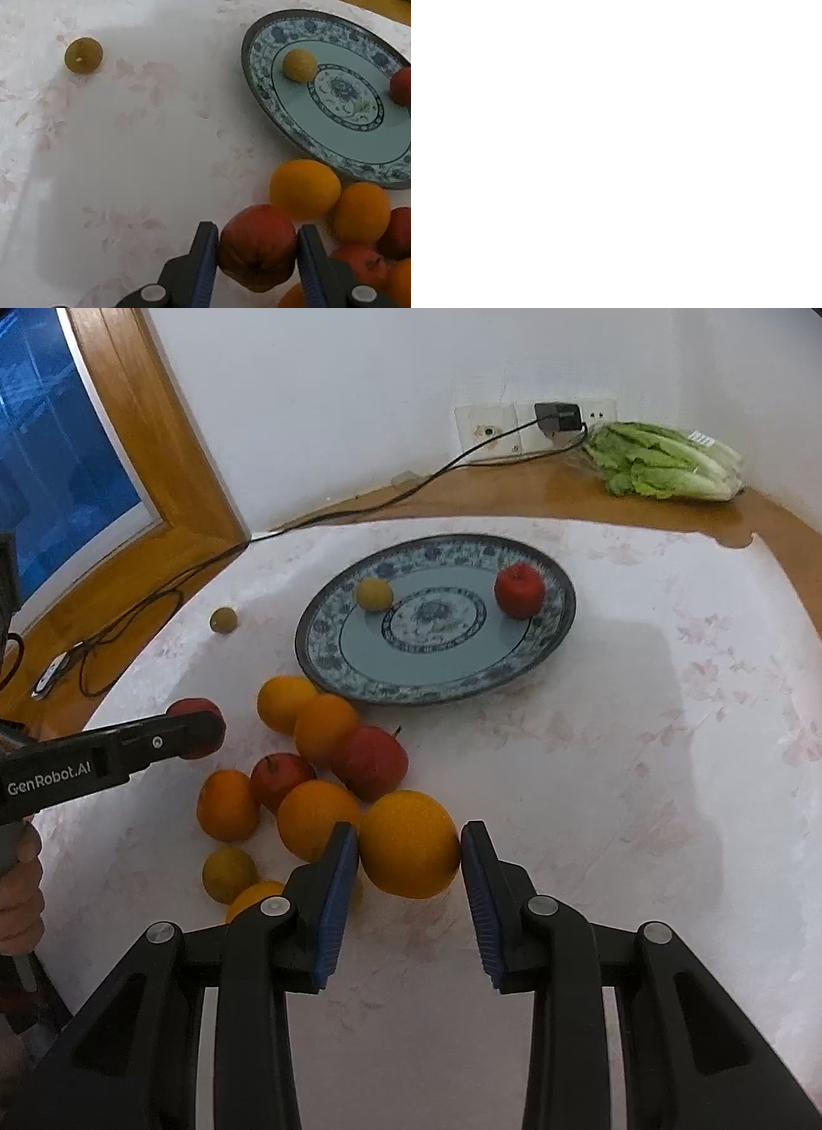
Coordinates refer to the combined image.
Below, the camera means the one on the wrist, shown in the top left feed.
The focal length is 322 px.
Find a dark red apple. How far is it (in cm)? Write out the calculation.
Location: (259, 246)
Opposite edges: (219, 243), (295, 252)
Apparent size = sqrt((295 - 219)^2 + (252 - 243)^2) = 77 px
Physical size ≈ 2.7 cm
Depth = focal length * physical size / apparent size = 322 * 2.7 / 77 = 11.3 cm
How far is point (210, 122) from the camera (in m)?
0.19
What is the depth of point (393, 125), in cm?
23.3
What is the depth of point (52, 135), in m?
0.15
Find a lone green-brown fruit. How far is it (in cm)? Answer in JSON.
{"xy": [83, 55], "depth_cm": 17.1}
